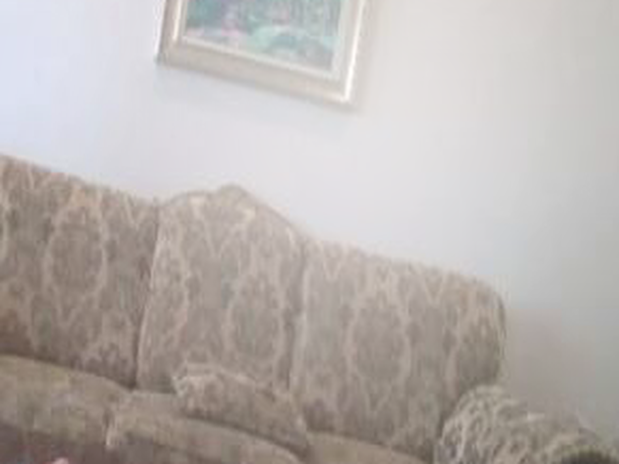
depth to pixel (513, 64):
2.96 meters.
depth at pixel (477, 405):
2.42 meters.
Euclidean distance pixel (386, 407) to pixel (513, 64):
1.20 meters.
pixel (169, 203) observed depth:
2.53 meters.
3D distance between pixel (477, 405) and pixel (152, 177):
1.38 meters.
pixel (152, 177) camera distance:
2.73 meters.
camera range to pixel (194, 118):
2.76 meters.
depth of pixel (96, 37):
2.69 meters.
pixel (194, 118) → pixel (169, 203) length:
0.36 meters.
